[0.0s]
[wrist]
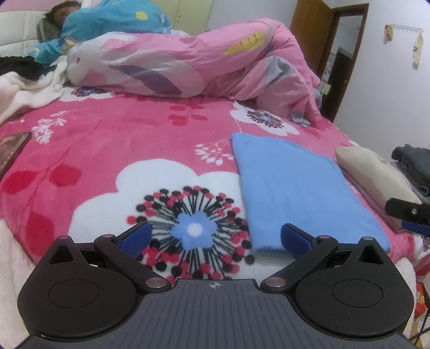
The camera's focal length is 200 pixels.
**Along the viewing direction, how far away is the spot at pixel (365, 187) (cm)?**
Roughly 33.6 cm

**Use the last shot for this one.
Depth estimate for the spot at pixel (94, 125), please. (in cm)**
Roughly 31.8 cm

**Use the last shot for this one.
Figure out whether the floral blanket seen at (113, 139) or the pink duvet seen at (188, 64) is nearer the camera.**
The floral blanket

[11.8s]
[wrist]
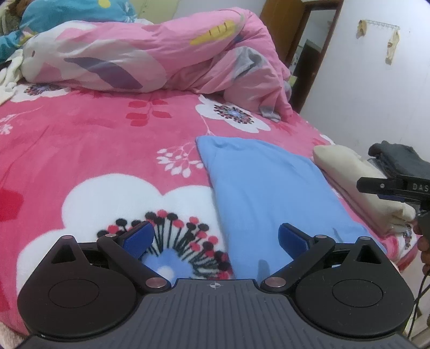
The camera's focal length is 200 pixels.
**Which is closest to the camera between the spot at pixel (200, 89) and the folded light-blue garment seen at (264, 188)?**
The folded light-blue garment seen at (264, 188)

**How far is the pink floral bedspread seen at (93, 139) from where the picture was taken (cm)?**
Roughly 25.2 cm

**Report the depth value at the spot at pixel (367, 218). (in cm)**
Roughly 28.7 cm

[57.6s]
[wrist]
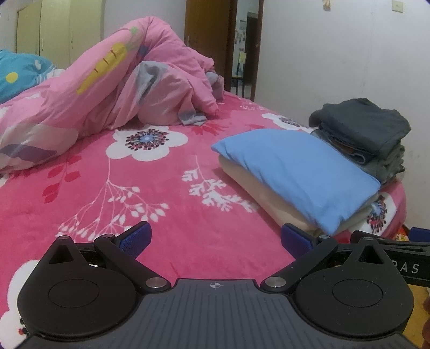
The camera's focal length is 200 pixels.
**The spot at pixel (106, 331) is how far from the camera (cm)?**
Roughly 3.5 cm

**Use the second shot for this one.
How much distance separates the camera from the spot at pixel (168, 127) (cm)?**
Roughly 37.2 cm

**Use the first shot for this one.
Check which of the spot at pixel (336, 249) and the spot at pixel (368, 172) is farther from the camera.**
The spot at pixel (368, 172)

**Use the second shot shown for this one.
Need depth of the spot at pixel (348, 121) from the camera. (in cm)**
Roughly 147.8 cm

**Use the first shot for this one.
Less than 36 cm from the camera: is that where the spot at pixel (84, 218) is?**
Yes

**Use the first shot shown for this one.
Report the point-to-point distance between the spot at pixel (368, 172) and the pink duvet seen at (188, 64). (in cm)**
Roughly 51.2 cm

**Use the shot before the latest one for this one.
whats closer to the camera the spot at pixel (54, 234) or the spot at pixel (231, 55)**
The spot at pixel (54, 234)

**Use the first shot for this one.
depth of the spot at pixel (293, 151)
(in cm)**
Roughly 38.4 cm

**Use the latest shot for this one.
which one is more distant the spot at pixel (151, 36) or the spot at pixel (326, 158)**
The spot at pixel (151, 36)

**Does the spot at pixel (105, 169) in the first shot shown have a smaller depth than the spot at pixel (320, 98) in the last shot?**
Yes

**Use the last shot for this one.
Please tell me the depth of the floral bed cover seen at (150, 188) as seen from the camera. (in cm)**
Roughly 36.9 cm

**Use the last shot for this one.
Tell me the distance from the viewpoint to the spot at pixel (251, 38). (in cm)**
Roughly 241.6 cm

